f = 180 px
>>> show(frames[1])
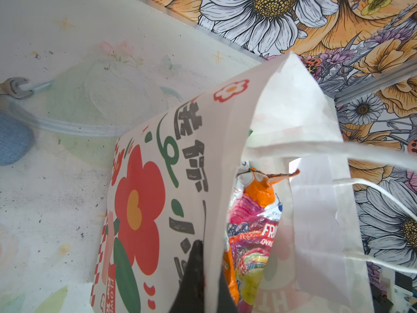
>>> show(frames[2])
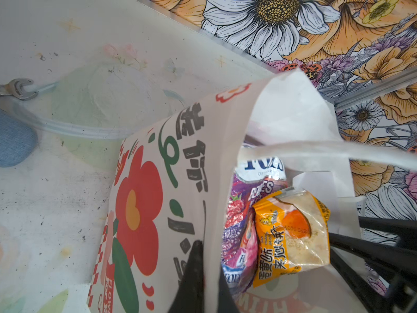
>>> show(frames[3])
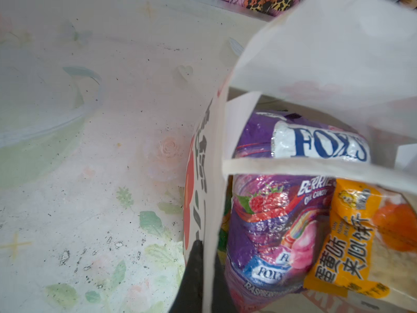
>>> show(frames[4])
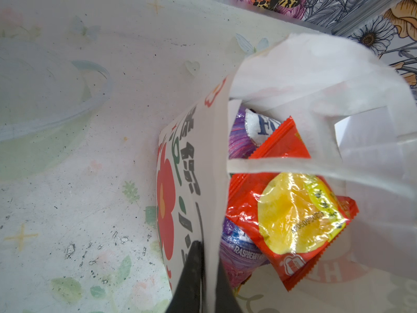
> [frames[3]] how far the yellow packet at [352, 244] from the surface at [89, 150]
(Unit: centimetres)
33.6
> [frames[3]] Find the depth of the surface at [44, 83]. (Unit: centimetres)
26.3
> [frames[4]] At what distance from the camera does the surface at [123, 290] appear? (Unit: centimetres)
26.8
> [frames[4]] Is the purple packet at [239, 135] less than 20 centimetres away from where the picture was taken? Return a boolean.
true
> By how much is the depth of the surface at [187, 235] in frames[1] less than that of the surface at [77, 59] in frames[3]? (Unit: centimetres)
19.6
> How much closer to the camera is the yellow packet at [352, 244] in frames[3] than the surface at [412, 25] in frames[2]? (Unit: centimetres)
34.8
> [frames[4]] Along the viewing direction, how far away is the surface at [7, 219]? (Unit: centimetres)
22.6
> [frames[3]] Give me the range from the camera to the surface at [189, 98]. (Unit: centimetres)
36.6
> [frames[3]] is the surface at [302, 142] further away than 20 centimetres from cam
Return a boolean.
false
